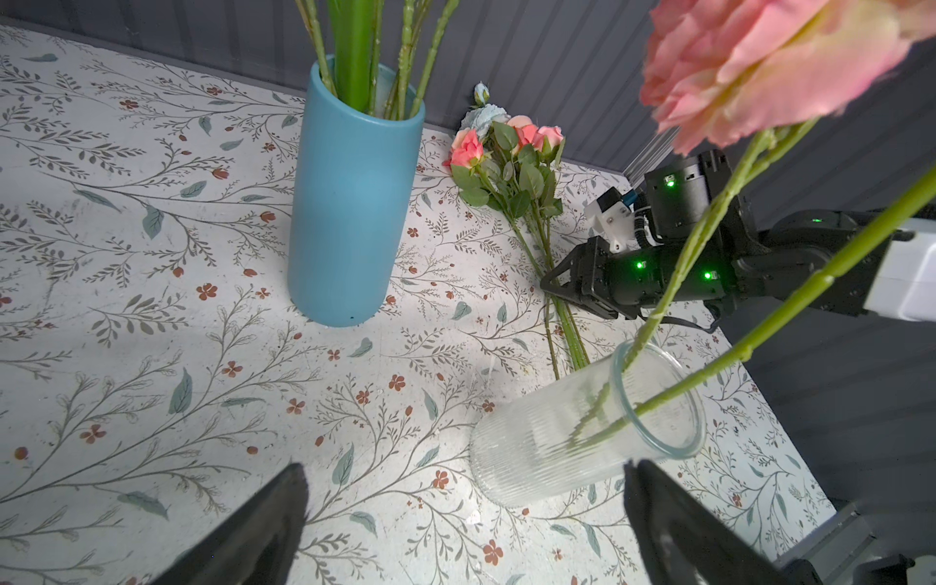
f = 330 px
1. If someone meant to list the pink rose seen at (x=749, y=66) and the blue vase from left to right but mistakenly went right to left, which would they name first, the blue vase or the pink rose seen at (x=749, y=66)?
The pink rose
2. Laying a cloth over one half of the frame, right or left, which half leaves the pink rose seen at (x=749, y=66) covered?
Right
3. If the gripper visits the blue vase and then comes home, is the homeward part of the trip rightward as seen from the wrist camera?
Yes
